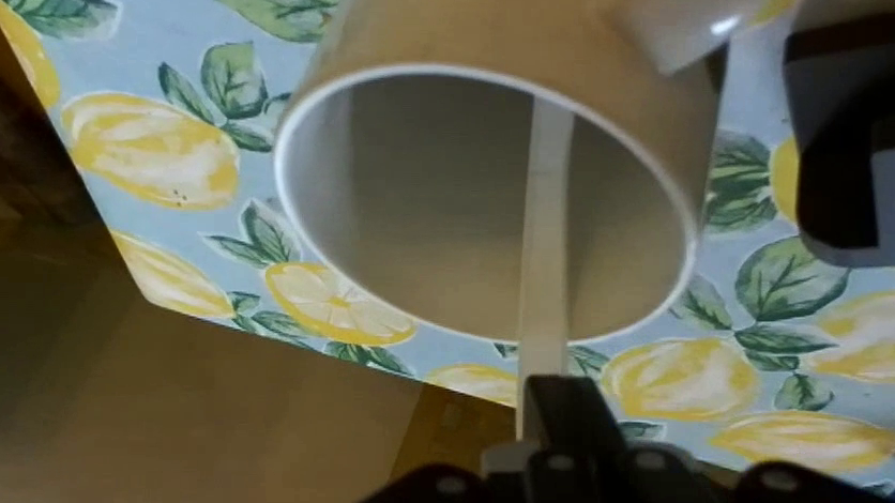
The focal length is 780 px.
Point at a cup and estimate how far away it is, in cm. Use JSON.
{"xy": [484, 24], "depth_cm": 12.4}
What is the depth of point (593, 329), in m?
0.172
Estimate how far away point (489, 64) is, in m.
0.119
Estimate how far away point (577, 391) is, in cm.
15.6
